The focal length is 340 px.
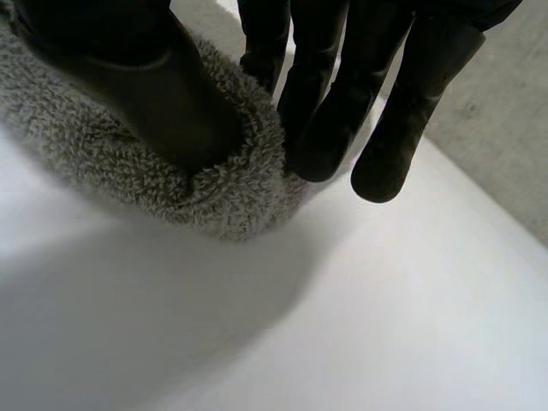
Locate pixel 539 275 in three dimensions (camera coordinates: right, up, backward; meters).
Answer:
(0.349, -0.094, -0.434)

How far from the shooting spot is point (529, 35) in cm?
46.9

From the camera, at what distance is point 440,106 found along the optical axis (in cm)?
55.0

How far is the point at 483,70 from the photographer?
0.508m

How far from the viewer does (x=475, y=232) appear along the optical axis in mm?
422

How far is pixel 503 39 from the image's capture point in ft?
1.594

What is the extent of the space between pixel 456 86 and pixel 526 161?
0.507ft

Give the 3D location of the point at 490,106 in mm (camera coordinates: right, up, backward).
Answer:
(335, 147, -511)

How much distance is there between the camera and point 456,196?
1.530 feet

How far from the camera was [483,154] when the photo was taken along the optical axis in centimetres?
53.1

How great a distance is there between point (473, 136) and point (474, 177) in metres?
0.067

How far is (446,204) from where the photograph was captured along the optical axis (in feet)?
1.417

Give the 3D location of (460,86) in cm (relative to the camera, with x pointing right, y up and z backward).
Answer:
(29.9, 18.3, -52.9)

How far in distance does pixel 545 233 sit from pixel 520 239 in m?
0.063

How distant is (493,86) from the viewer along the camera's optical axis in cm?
50.3
